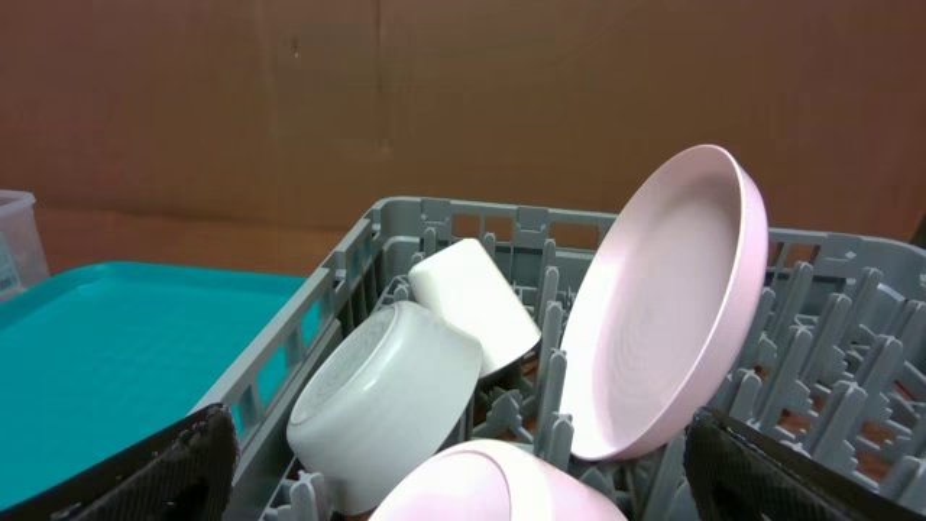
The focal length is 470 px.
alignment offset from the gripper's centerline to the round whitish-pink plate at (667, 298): right 4.9 inches, down 2.6 inches
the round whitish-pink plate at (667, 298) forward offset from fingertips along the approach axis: 6.9 inches
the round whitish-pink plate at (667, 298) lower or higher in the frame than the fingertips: higher
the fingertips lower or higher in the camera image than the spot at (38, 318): lower
